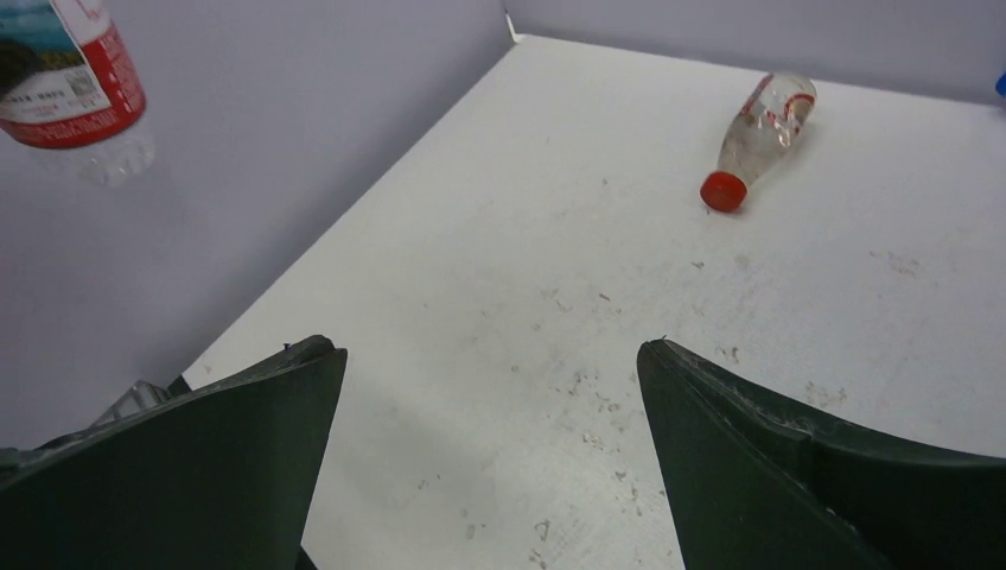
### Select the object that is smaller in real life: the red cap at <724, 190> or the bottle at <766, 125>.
red cap

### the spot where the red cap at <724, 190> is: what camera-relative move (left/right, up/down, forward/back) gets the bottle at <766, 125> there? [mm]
46 to the left; 65 down; 8 back

